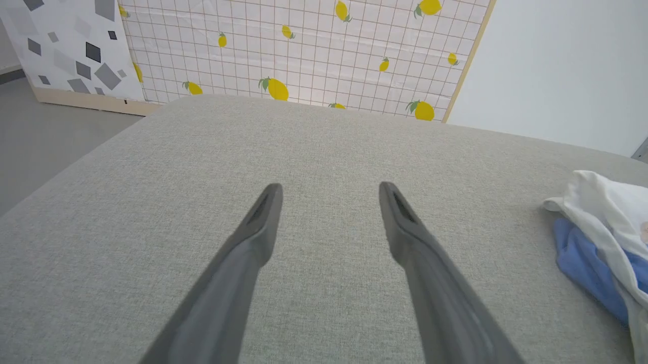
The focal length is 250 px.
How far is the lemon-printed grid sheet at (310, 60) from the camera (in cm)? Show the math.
Physical span ≈ 127.2 cm
Opposite edges: (133, 60), (466, 60)
Apparent span = 466 − 133 = 333 px
Depth = focal length × physical span / apparent span = 250 × 127.2 / 333 = 95.5 cm
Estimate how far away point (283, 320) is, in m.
0.180
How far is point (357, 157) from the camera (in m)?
0.344
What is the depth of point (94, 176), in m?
0.274
